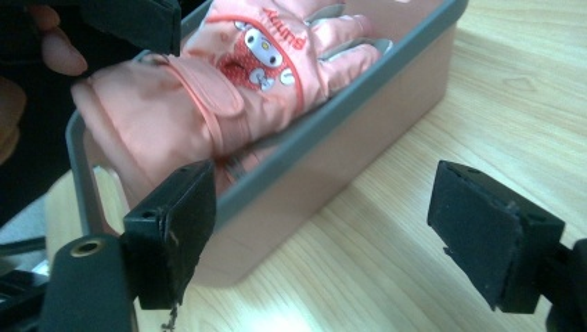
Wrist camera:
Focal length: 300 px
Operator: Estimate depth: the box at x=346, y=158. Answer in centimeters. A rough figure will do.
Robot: roughly 20 cm
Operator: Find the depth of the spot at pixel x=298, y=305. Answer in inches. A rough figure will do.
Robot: roughly 8 in
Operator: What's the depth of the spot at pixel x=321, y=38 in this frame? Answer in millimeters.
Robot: roughly 190 mm
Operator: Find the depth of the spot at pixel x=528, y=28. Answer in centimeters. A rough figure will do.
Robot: roughly 24 cm
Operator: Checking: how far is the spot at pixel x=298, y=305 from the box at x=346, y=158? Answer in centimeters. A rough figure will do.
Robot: roughly 10 cm
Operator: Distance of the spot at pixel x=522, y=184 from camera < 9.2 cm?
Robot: no
